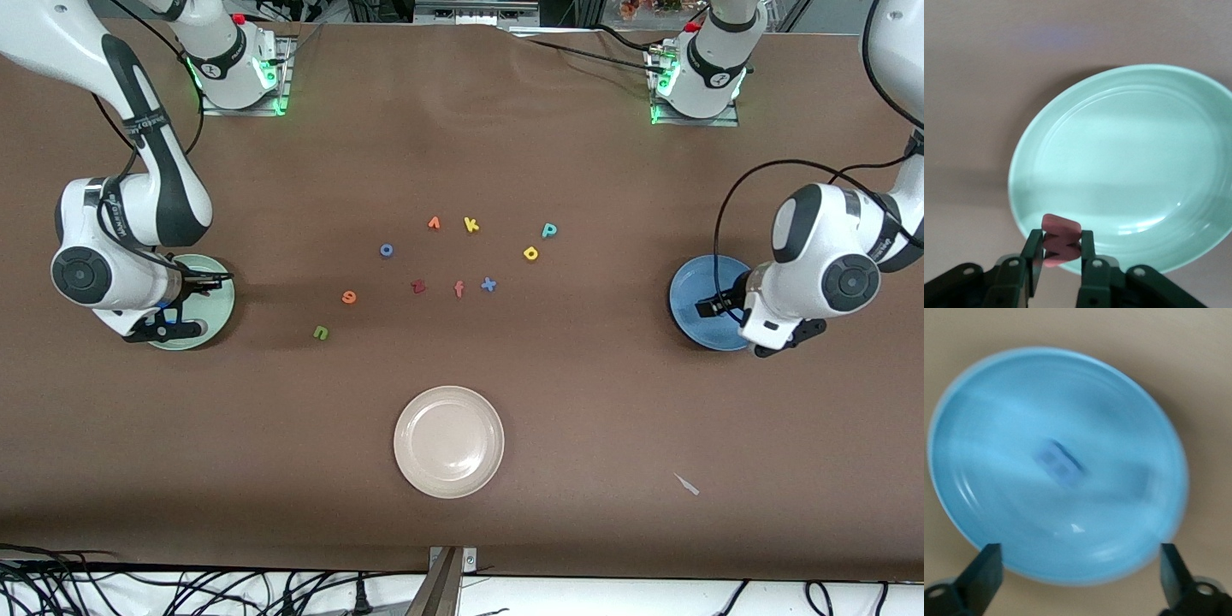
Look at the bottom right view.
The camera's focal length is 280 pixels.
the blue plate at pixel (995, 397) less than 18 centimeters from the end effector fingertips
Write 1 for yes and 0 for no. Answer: 1
